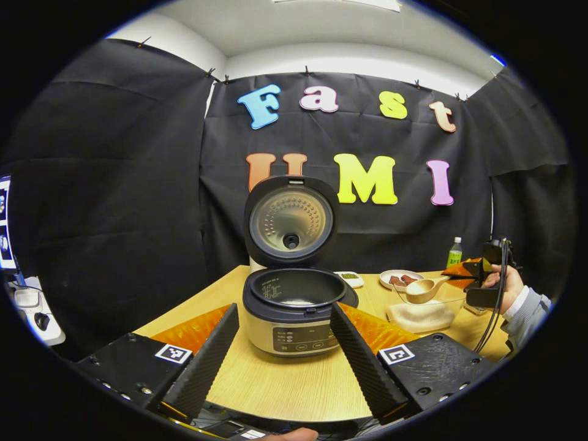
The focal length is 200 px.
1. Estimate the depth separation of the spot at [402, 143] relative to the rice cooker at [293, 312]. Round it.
About 26 in.
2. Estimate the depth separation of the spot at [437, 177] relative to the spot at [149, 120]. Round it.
About 10 in.
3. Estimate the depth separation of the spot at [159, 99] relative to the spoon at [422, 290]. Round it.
About 11 in.
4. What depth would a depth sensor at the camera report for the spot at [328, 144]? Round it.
It's 39 in away.
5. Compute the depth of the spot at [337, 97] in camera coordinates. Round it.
Depth: 37 in.
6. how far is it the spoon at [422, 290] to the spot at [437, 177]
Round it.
My estimate is 35 in.
